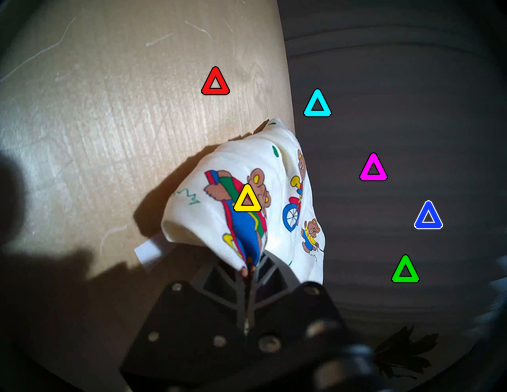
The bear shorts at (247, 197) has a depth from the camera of ten centimetres.
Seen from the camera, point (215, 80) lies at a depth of fourteen centimetres.
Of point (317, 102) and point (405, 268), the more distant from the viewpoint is point (405, 268).
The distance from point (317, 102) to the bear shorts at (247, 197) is eighty-two centimetres.
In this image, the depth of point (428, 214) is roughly seventy-six centimetres.
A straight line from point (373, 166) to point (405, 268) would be sixty-one centimetres long.
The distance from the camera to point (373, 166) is seventy-eight centimetres.
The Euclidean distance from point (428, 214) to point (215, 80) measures one hundred six centimetres.
